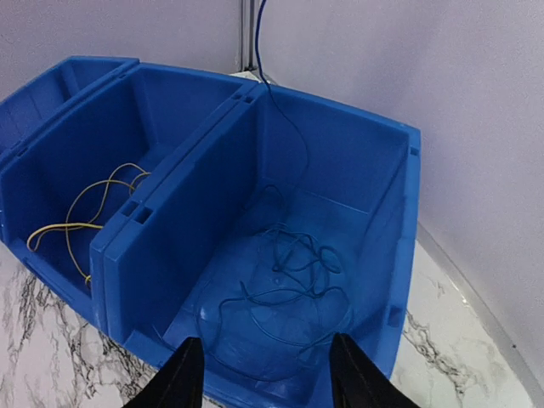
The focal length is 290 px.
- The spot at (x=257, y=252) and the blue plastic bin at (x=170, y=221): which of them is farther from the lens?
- the spot at (x=257, y=252)
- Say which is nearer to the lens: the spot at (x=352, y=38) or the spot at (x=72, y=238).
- the spot at (x=72, y=238)
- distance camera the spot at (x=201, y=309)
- 22.8 cm
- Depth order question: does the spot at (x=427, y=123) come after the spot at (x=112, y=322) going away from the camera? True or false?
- true
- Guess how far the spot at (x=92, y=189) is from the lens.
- 28.3 cm
